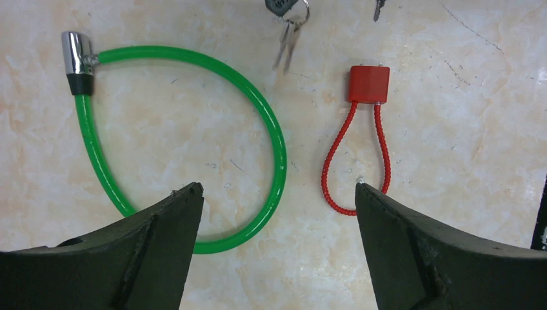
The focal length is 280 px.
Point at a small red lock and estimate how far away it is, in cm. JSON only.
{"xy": [369, 77], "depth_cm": 24.1}
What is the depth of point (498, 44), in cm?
24.9
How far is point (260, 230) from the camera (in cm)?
27.6
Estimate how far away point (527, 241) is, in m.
0.257
